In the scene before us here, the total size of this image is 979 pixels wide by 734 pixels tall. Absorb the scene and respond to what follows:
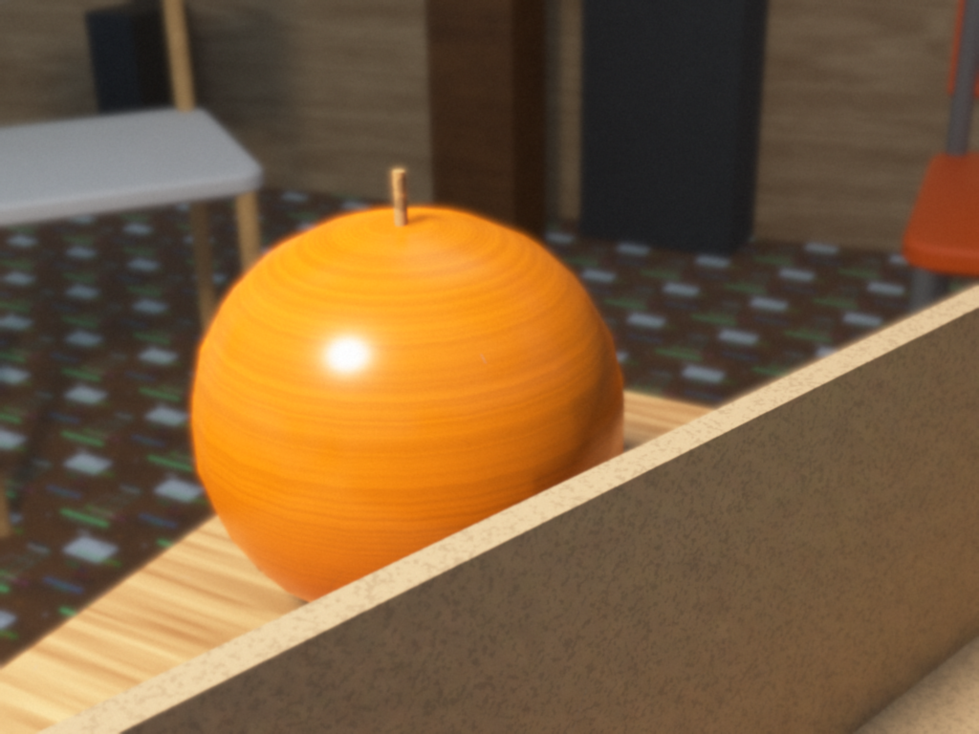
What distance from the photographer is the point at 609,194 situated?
281.7cm

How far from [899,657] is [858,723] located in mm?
14

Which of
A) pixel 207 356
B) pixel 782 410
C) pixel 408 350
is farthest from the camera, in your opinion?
pixel 207 356

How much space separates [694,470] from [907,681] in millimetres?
91

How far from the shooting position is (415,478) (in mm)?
219

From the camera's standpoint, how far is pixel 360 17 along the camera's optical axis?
118.61 inches

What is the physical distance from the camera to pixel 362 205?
10.270 ft

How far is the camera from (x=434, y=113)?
2663 millimetres

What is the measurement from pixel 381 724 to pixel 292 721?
0.013m

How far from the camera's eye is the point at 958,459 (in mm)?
221

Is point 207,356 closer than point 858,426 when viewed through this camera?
No

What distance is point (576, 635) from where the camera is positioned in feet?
0.534

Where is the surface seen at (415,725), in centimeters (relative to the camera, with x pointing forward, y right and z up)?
(14.7, -0.8, -4.0)

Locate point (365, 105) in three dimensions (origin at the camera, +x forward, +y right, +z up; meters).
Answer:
(3.096, -0.290, 0.613)

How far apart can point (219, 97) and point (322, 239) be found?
3.128 meters

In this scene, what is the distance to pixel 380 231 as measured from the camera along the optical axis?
0.789 ft

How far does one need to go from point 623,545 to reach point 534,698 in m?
0.022

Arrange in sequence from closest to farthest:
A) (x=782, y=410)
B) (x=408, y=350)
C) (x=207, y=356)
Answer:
(x=782, y=410) < (x=408, y=350) < (x=207, y=356)

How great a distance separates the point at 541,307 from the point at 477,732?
0.095 metres

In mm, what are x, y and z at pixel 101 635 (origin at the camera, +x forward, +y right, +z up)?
(260, -76, -53)

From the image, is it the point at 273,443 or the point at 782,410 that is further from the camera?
the point at 273,443

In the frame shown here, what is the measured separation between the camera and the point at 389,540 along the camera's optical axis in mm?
224

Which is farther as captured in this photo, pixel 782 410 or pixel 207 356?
pixel 207 356
